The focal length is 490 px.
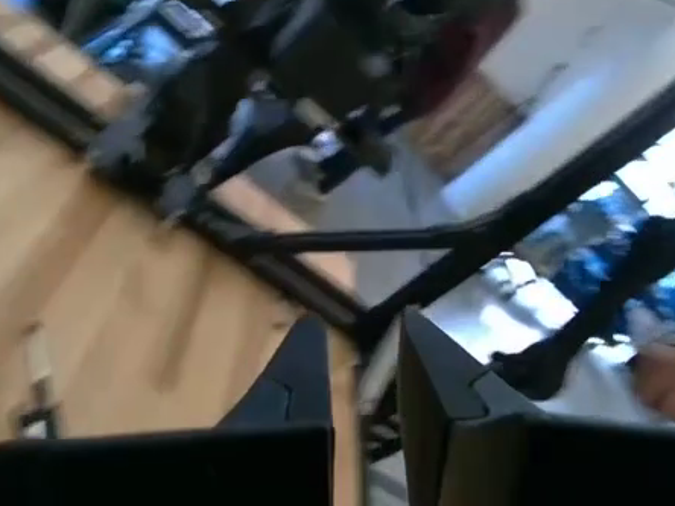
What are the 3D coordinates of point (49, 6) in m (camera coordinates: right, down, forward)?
(-1.239, -1.059, 2.038)

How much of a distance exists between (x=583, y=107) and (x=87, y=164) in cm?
442.2

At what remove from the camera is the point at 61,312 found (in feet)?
1.330

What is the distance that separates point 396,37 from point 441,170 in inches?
188.77

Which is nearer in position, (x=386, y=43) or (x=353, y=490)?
(x=386, y=43)

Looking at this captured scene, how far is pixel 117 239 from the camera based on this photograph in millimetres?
501

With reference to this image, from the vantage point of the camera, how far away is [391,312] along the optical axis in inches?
26.43

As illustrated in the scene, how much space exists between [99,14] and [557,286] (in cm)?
366.7

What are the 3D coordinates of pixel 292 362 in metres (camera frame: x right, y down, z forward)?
(-0.007, 0.017, 0.078)

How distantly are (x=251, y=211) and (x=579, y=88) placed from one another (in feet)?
13.719

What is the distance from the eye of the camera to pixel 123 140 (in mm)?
548

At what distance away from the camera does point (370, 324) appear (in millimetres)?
635

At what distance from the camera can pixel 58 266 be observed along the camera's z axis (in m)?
0.429

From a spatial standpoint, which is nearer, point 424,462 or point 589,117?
point 424,462

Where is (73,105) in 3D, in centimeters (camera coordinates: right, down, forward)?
(-30.7, -17.2, 55.4)

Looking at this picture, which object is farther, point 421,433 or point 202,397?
point 202,397

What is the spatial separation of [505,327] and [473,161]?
1.801 meters

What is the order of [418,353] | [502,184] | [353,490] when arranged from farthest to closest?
1. [502,184]
2. [353,490]
3. [418,353]

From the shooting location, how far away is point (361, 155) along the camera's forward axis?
0.310 meters

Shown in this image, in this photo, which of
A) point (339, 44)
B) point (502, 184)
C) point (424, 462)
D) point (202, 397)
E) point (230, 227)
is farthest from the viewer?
point (502, 184)

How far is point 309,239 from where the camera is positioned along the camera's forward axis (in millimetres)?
603

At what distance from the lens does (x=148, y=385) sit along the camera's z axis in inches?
16.72

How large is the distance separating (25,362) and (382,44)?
339 mm
